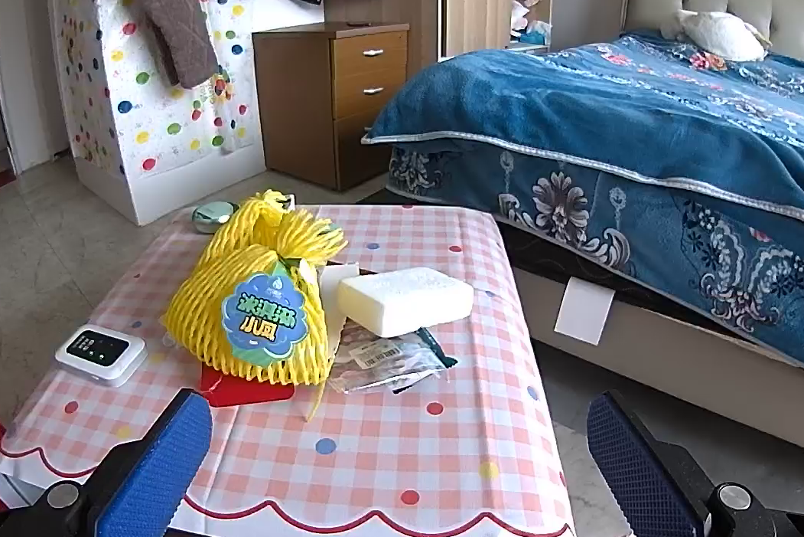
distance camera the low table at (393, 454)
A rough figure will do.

32 cm

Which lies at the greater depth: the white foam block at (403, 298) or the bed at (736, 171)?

the bed

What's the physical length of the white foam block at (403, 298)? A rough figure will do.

12 cm

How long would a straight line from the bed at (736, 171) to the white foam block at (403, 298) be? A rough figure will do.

47 cm

